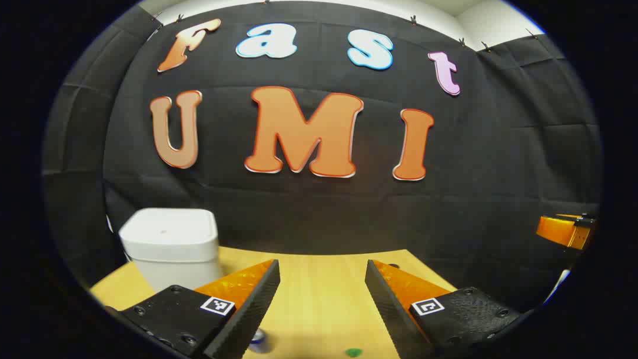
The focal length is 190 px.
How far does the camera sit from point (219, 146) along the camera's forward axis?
593 millimetres

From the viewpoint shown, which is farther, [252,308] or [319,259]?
[319,259]

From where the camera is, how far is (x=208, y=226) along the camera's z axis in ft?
1.218

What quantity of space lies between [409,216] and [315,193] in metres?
0.438

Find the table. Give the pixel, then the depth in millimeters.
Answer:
(322, 286), 556 millimeters

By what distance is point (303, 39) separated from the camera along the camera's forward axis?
1.780 feet

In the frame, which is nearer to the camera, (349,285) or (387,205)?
(349,285)

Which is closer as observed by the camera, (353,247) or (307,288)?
(307,288)

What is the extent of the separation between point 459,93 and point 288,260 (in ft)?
3.860

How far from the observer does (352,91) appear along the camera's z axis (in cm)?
59.1

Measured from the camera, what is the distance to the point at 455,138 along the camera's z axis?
671 millimetres

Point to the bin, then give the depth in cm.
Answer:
(172, 245), 24.7 cm

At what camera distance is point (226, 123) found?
1.880ft

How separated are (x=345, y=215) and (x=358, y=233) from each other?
127 mm

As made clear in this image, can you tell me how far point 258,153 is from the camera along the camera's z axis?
61.0cm

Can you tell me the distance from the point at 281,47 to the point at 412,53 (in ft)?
1.848

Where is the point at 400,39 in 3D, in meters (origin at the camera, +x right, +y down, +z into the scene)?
(0.365, -0.708, 0.560)

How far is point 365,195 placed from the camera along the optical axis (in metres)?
0.711

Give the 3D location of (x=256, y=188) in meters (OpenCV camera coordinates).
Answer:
(-0.226, 0.039, 0.660)
